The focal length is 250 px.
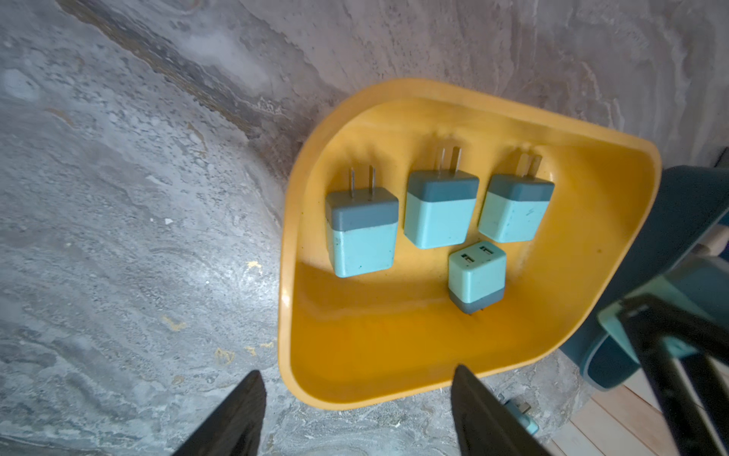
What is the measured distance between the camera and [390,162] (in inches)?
6.59

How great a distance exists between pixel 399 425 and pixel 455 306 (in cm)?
17.6

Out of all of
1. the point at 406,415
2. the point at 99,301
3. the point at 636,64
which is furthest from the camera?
the point at 406,415

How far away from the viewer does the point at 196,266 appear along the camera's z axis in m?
0.155

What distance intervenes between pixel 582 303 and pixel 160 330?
305 millimetres

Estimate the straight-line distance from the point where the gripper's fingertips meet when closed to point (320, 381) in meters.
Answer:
0.069

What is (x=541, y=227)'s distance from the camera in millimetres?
224

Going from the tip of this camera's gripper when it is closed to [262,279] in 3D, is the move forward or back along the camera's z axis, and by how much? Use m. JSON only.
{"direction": "forward", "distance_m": 0.078}

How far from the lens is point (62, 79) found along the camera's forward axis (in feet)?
0.350

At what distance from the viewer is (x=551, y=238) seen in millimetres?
217

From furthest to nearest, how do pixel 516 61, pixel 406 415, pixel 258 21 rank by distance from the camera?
pixel 406 415 → pixel 516 61 → pixel 258 21

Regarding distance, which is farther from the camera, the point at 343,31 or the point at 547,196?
the point at 547,196

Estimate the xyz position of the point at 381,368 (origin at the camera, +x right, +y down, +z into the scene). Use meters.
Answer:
(0.015, 0.086, 0.173)

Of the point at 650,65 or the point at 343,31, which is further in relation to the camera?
the point at 650,65

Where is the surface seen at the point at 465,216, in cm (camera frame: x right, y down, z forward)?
(7.2, -1.0, 17.3)

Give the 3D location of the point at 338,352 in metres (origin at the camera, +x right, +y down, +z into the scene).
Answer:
(-0.014, 0.077, 0.176)

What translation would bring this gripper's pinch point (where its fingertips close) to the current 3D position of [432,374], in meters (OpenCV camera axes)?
(0.052, 0.041, 0.082)

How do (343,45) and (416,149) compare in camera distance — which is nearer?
(343,45)

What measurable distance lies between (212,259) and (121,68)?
3.75 inches

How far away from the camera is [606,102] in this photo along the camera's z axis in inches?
8.27

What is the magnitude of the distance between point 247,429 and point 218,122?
0.126 meters

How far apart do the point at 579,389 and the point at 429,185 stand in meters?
0.569

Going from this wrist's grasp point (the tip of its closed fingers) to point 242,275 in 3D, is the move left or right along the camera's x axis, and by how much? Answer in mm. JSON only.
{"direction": "left", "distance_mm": 75}

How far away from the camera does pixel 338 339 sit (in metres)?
0.183

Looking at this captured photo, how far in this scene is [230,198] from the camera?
0.146 m

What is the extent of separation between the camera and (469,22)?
5.92 inches

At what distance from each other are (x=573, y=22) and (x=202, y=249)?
0.278 meters
